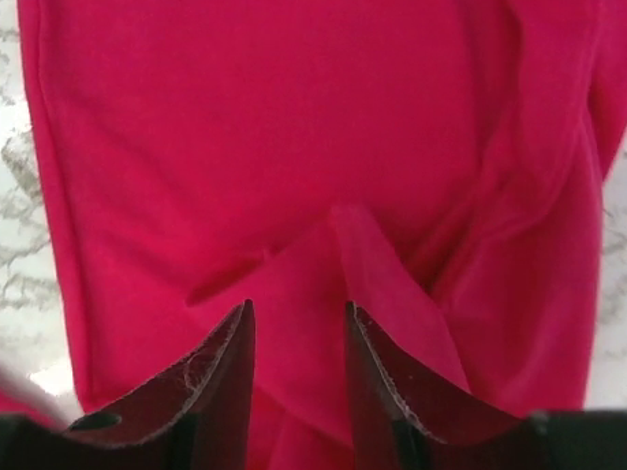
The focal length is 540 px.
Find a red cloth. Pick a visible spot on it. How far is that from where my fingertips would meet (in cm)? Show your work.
Where the fingertips would meet: pixel (298, 323), depth ≈ 14.9 cm
Red cloth: pixel (302, 116), depth ≈ 20.1 cm
Ahead = object depth - fingertip depth = 20.1 - 14.9 = 5.2 cm
Right of the fingertips ≈ 0.1 cm
Down from the fingertips ≈ -7.0 cm
Distance = √(ahead² + right² + down²) = √(5.2² + 0.1² + (-7.0)²) = 8.7 cm
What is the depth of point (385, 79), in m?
0.200
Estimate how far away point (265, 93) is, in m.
0.199
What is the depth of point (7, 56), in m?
0.193
